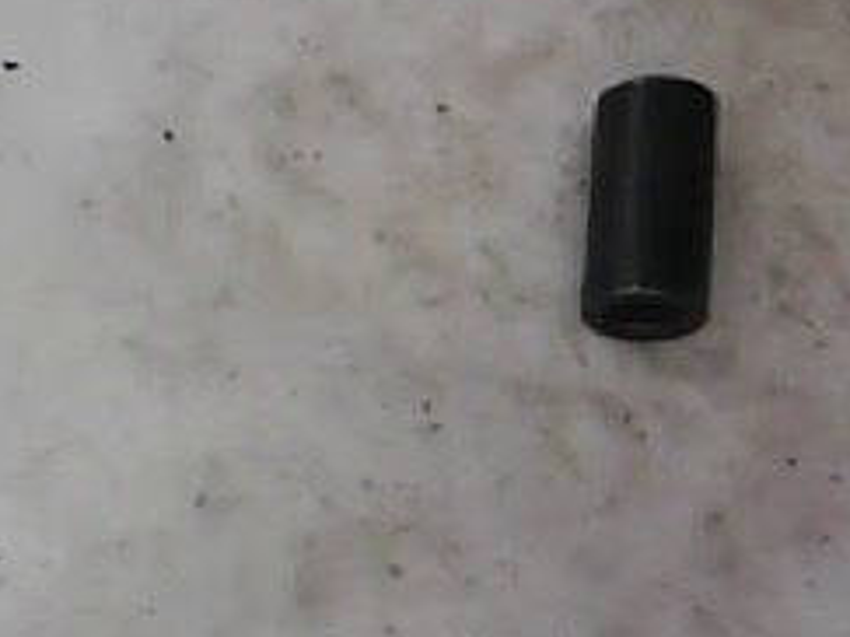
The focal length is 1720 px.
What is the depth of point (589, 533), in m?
0.247
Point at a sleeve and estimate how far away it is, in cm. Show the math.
Position in the image: (655, 211)
Endpoints: (644, 341), (656, 75)
Apparent size = √((656 - 644)² + (341 - 75)²) = 266 px
Real size ≈ 3.7 cm
Depth = focal length · real size / apparent size = 1720 · 3.7 / 266 = 23.9 cm
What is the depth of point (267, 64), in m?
0.263
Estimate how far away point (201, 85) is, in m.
0.262
